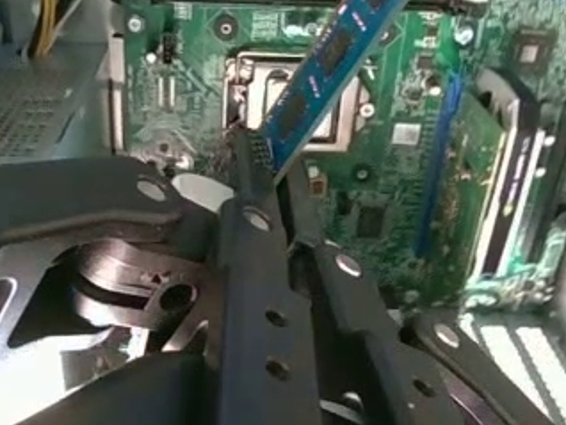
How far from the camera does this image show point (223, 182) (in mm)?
147

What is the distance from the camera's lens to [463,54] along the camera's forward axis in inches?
13.88

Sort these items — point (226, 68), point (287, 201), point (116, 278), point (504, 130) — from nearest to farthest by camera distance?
point (116, 278) → point (287, 201) → point (504, 130) → point (226, 68)

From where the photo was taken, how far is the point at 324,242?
0.137 metres

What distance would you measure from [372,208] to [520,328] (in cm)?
11.8

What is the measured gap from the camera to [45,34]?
0.316m

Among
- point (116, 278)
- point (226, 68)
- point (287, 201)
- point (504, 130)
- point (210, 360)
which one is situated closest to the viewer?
point (210, 360)

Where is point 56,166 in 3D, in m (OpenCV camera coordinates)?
(-0.036, -0.007, 0.108)

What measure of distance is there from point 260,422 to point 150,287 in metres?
0.044

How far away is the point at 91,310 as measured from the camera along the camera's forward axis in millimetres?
111

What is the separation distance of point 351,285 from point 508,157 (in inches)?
7.75

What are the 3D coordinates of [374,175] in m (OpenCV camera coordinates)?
(0.048, -0.020, 0.383)

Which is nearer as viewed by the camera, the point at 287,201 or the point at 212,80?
the point at 287,201

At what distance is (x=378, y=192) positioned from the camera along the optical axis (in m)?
0.389

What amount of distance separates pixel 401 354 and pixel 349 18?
0.088 metres

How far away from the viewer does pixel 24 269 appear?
95 millimetres

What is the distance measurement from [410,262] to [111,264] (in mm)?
317

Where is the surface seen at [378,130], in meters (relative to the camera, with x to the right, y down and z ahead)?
(0.048, -0.042, 0.369)

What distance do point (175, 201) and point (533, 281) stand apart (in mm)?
348

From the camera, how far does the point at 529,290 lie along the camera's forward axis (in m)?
0.427

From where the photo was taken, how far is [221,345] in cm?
8.7

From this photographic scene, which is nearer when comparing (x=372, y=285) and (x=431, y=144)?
(x=372, y=285)

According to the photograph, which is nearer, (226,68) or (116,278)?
(116,278)
